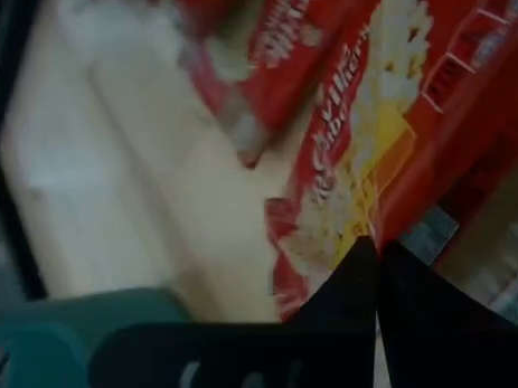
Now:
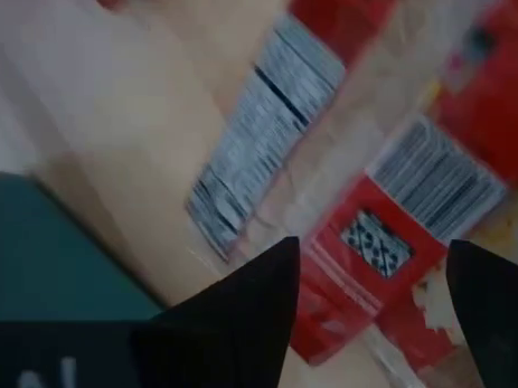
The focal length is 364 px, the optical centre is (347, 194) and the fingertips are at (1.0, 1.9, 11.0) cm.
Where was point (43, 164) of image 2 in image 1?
[174, 277]
